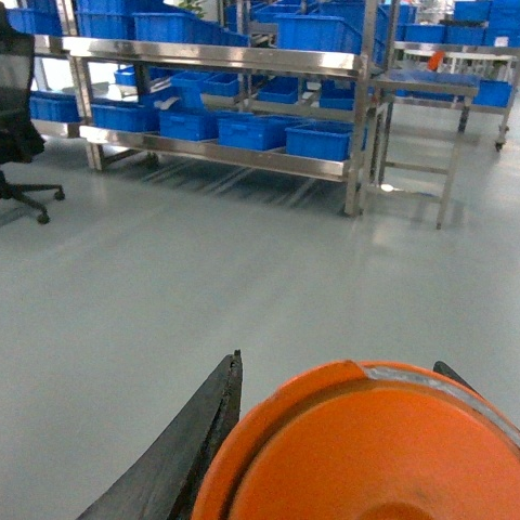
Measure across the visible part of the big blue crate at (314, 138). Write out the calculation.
Physical size ≈ 34.2 cm
Opposite edges: (287, 135), (349, 143)
Size in the image = √((349 − 287)² + (143 − 135)²) = 63 px
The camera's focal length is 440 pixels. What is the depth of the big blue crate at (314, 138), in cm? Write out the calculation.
Depth = focal length × physical size / size in the image = 440 × 34.2 / 63 = 238.9 cm
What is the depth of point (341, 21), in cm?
206.6
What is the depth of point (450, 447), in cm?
6.8
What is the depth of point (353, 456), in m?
0.067
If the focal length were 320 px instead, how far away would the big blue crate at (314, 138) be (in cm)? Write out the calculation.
Depth = focal length × physical size / size in the image = 320 × 34.2 / 63 = 173.7 cm
